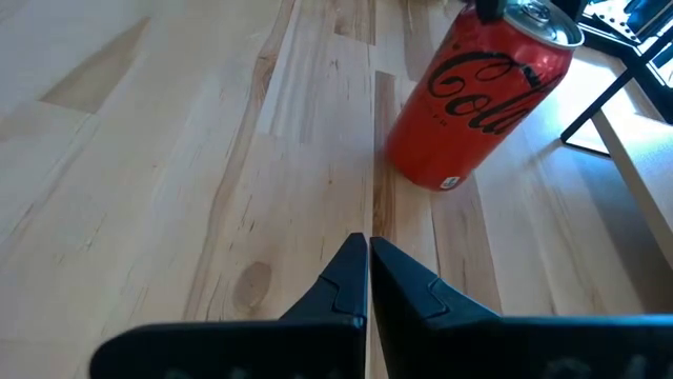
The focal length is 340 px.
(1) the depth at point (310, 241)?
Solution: 20.2 centimeters
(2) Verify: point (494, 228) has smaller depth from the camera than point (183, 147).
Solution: nope
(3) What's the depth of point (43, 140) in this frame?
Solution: 18.9 centimeters
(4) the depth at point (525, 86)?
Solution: 18.0 centimeters
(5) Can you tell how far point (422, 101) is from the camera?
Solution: 21.9 centimeters
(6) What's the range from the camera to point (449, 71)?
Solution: 19.4 centimeters
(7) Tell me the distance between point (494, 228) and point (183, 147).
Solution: 22.2 centimeters
